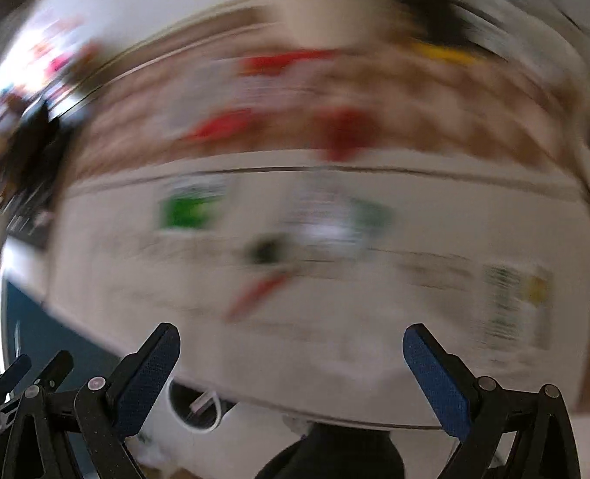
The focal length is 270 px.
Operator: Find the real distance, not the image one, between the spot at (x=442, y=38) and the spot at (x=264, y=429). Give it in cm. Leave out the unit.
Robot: 126.0
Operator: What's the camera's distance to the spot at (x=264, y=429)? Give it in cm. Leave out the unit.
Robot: 90.1
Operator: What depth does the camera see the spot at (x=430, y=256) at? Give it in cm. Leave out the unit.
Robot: 22.6
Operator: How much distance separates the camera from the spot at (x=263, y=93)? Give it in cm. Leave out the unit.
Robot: 30.8
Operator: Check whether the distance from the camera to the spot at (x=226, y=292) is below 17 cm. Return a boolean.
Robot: False
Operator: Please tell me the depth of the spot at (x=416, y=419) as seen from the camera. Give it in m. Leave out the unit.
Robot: 0.190
